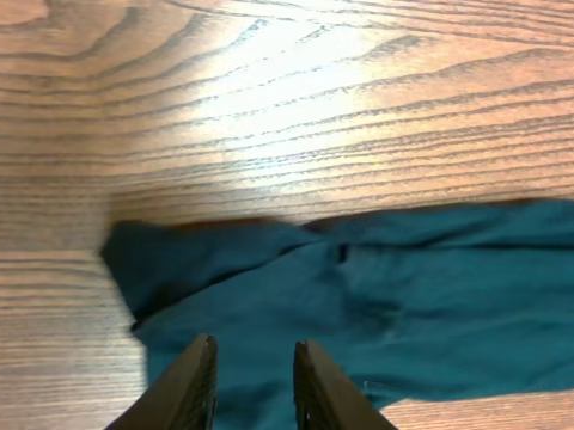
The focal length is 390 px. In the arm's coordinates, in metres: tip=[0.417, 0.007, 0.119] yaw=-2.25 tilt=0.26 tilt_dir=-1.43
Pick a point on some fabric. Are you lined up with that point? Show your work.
Fabric: at (465, 302)
Where the gripper would land: (216, 216)
Offset right in the image ≈ 0.168 m
Offset up in the image ≈ -0.068 m
Image right, in the arm's axes = (cos(yaw), sin(yaw)) = (cos(-2.25), sin(-2.25)) = (-0.628, -0.778)
Image up, in the arm's axes = (-sin(yaw), cos(yaw)) = (0.778, -0.628)
Move = offset right × image right + offset up × image up = 0.168 × (-0.628, -0.778) + (-0.068) × (0.778, -0.628) = (-0.158, -0.088) m
Goal = tip + move = (0.417, 0.007) + (-0.158, -0.088) = (0.259, -0.081) m
Length of the move = √((-0.158)² + (-0.088)²) = 0.181 m
Lined up (within 0.02 m)? 0.181 ≥ 0.02, so no
